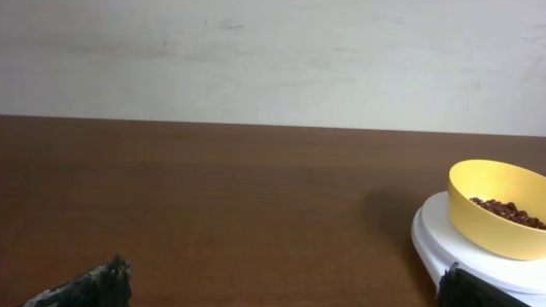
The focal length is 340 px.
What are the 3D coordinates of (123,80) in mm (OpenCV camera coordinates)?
(-255, -123, 588)

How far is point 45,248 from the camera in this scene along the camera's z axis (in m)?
0.33

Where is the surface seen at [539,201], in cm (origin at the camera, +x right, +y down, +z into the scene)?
(27.7, 5.0, 32.9)

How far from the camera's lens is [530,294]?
10.52 inches

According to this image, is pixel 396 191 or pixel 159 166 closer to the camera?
pixel 396 191

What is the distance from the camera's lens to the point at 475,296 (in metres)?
0.08

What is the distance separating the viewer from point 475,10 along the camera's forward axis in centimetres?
54.3

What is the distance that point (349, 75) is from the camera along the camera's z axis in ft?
1.93

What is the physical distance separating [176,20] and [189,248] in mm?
376

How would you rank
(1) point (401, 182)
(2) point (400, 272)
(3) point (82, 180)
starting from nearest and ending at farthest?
(2) point (400, 272)
(3) point (82, 180)
(1) point (401, 182)

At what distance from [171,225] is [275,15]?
36.5 centimetres

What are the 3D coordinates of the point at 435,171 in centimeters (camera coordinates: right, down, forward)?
(25.1, 2.8, 50.3)

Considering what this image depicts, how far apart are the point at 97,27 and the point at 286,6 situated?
30.2 centimetres

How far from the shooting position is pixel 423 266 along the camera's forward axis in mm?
330

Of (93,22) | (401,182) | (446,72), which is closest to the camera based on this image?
(401,182)

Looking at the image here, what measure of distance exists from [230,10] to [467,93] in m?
0.45

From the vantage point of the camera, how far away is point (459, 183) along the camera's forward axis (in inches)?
13.79

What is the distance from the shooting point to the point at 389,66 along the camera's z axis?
1.912 ft

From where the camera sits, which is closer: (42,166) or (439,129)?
(42,166)

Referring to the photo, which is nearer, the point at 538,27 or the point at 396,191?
the point at 396,191

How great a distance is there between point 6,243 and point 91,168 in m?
0.15

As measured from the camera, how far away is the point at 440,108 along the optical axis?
0.62 meters

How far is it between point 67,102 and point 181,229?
39.1cm
